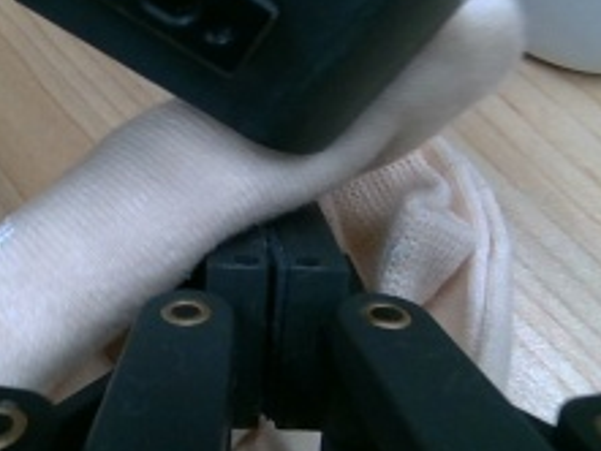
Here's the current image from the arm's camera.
Query: Tell me how far into the scene the cloth at x=77, y=243 sits, measured from the camera.
Result: ~7.1cm
Query: How much farther into the scene does point x=520, y=74 lie than point x=88, y=183?
Result: ~6.9cm
Query: Could you estimate how far point x=50, y=115 is from the camera?
Result: ~12.7cm
Query: Let me check the distance from the cloth at x=77, y=243 to point x=88, y=183.
Result: ~0.8cm
